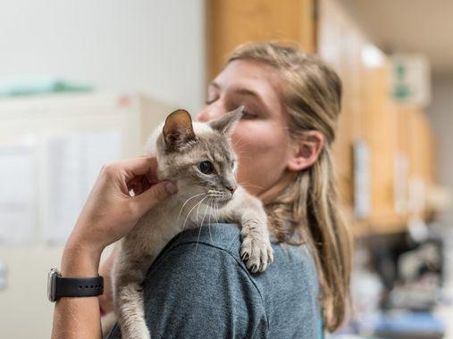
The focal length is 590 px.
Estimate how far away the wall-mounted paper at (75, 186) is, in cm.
147.7
